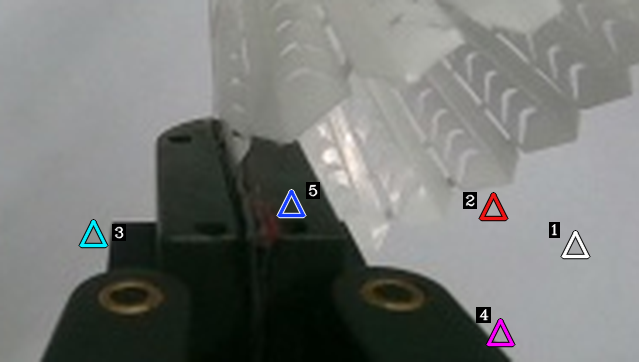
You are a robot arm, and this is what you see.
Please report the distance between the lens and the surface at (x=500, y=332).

Roughly 223mm from the viewpoint.

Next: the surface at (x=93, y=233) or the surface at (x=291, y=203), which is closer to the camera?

The surface at (x=291, y=203) is nearer the lens.

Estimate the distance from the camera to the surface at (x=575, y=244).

It's 243mm away.

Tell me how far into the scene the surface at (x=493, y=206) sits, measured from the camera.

It's 239mm away.

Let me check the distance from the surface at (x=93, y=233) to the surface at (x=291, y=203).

It comes to 112mm.

